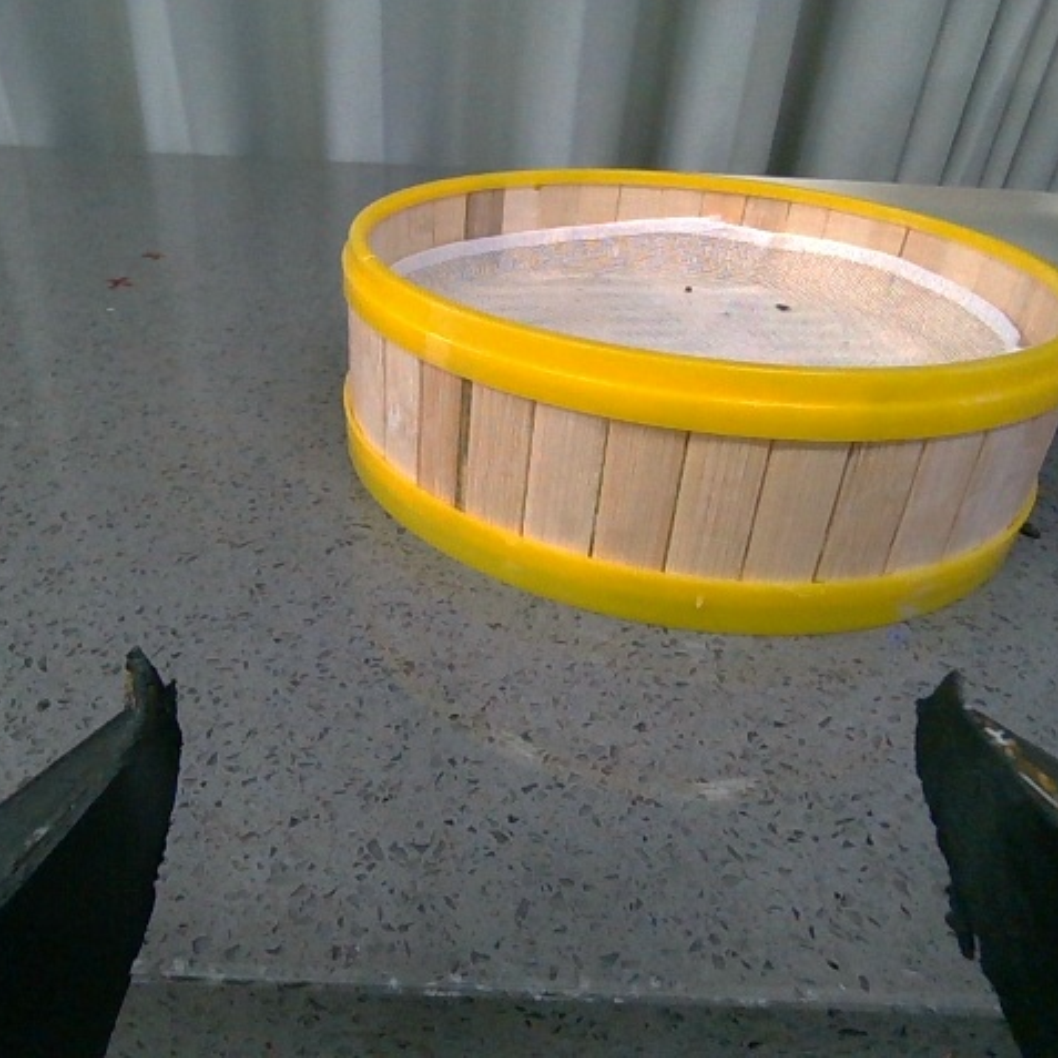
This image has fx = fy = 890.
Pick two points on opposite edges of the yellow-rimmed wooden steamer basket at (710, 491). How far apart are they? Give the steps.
True span ~ 18.0 cm
Opposite edges: (351, 360), (1048, 442)
Apparent span = sqrt((1048 - 351)**2 + (442 - 360)**2) = 702 px
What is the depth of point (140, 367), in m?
0.340
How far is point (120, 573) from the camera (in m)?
0.225
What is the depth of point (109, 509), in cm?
25.1
